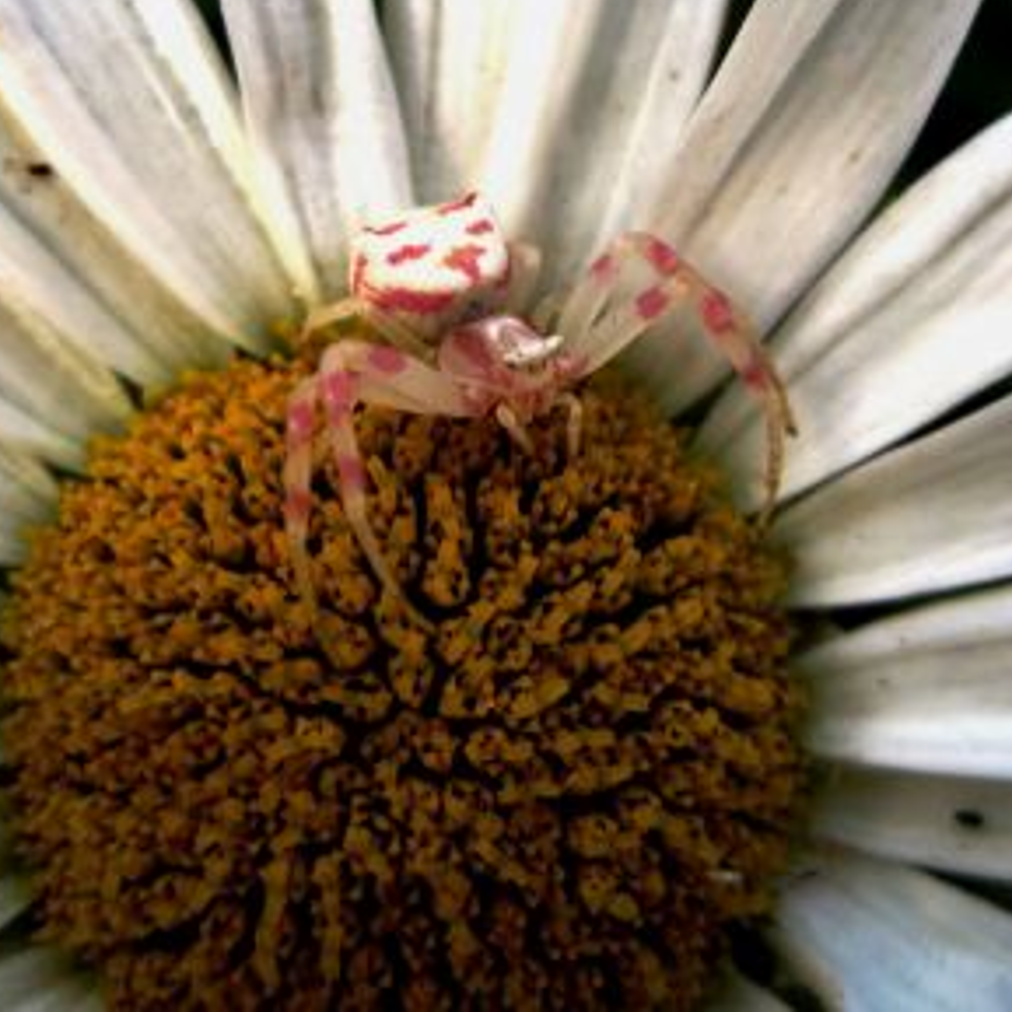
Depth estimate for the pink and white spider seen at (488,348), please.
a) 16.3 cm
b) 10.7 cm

b

